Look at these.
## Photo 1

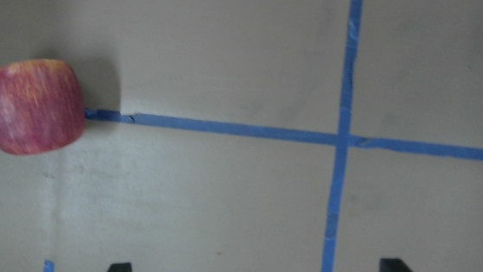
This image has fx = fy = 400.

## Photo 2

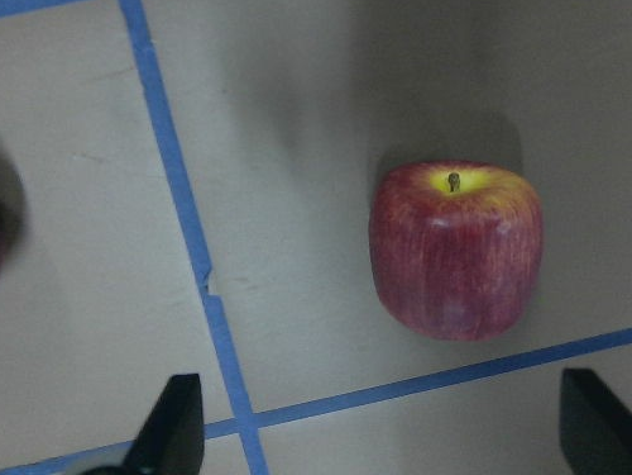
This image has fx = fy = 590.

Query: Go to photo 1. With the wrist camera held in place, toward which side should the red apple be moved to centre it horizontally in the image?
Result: right
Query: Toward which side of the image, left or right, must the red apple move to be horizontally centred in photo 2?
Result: left
